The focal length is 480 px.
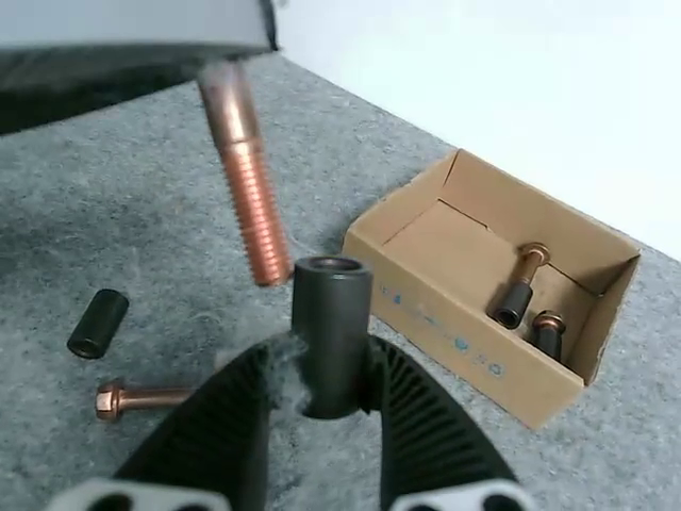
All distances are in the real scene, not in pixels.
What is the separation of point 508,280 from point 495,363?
0.13 meters

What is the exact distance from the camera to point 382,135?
48.9 centimetres

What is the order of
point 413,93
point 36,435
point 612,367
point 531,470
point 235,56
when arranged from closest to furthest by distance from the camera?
point 235,56 < point 36,435 < point 531,470 < point 612,367 < point 413,93

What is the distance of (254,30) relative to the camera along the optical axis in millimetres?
96

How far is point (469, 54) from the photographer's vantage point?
1.537 feet

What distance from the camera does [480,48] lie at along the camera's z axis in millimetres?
462

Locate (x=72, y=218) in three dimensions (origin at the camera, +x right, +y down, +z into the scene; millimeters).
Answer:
(-177, -24, 303)

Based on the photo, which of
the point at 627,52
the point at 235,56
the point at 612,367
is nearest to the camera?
the point at 235,56

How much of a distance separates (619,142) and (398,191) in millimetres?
242

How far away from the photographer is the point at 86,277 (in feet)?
0.91

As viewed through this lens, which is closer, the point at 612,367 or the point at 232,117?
the point at 232,117

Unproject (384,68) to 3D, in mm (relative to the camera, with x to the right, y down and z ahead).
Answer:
(32, -199, 510)

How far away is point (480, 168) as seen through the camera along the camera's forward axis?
39.5 centimetres

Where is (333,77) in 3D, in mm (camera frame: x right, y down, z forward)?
(-24, -201, 539)

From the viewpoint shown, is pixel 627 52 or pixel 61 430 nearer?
pixel 61 430

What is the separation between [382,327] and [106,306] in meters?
0.16

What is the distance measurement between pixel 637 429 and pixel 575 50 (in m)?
0.32

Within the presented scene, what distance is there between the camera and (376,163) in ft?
1.46

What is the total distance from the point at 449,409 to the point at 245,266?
233 millimetres

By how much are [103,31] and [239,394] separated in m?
0.07

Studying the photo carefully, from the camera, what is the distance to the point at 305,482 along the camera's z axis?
0.747 ft

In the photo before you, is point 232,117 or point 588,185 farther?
point 588,185

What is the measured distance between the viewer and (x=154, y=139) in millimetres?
381
